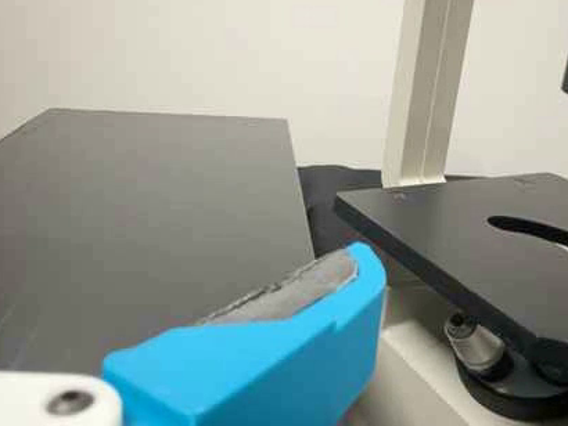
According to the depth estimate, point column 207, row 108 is 39.5 inches from the camera.
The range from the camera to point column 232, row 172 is 18.1 inches.
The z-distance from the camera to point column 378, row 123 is 40.0 inches.
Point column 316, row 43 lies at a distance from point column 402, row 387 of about 27.8 inches.
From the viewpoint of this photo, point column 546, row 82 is 39.0 inches away.
